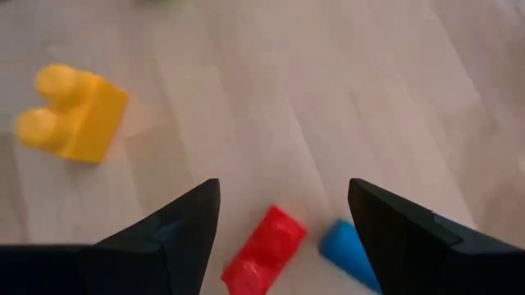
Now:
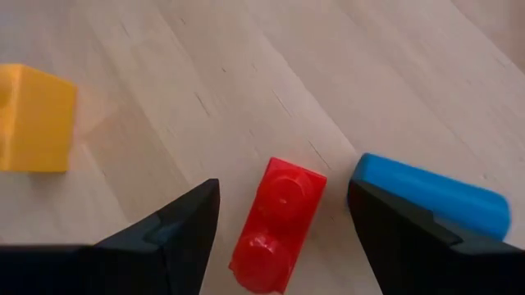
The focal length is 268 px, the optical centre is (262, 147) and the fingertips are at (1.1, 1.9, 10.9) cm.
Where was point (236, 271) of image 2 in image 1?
[228, 285]
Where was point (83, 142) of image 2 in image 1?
[122, 144]
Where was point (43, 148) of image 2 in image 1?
[93, 144]
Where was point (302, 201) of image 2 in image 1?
[287, 245]
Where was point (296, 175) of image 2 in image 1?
[287, 225]
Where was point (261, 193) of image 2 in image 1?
[257, 231]
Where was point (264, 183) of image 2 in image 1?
[261, 225]
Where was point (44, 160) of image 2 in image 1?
[91, 153]
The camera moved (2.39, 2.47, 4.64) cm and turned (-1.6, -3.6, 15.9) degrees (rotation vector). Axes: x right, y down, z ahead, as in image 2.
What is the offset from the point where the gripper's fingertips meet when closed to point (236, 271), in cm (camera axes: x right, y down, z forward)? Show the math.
Match in image 1: (228, 285)
Lens distortion: small
Without the rotation = (228, 285) rotated by (1.6, 3.6, -15.9) degrees = (283, 277)
Disparity in x = 283 - 236 = 47 px
Pixels from centre = 283 - 262 = 21 px
Depth = (focal length · move right - pixels from centre · move ahead) / disparity = (268 · 2.39 - 21 · 4.64) / 47 = (640.52 - 97.44) / 47 = 543.08 / 47 = 11.6 cm
Right of the camera = (x - centre x) · depth / focal length = (236 - 262) · 11.6 / 268 = -1.1 cm
Down from the camera = (y - centre y) · depth / focal length = (271 - 147) · 11.6 / 268 = 5.4 cm
Offset = (right, down, depth) - fingertips = (-1.1, 5.4, 11.6) - (1.1, 1.9, 10.9) = (-2.2, 3.5, 0.7) cm
Is that point where the fingertips would close? no
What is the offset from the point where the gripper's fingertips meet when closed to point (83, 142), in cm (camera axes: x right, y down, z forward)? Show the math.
Match in image 1: (122, 144)
Lens distortion: small
Without the rotation = (122, 144) rotated by (1.6, 3.6, -15.9) degrees = (146, 172)
Disparity in x = 146 - 83 = 63 px
Pixels from centre = 146 - 262 = -116 px
Depth = (focal length · move right - pixels from centre · move ahead) / disparity = (268 · 2.39 - (-116) · 4.64) / 63 = (640.52 - (-538.24)) / 63 = 1178.76 / 63 = 18.7 cm
Right of the camera ≈ -12.7 cm
Down from the camera ≈ -0.3 cm
Offset = (right, down, depth) - fingertips = (-12.7, -0.3, 18.7) - (1.1, 1.9, 10.9) = (-13.8, -2.2, 7.8) cm
Is that point where the fingertips would close? no
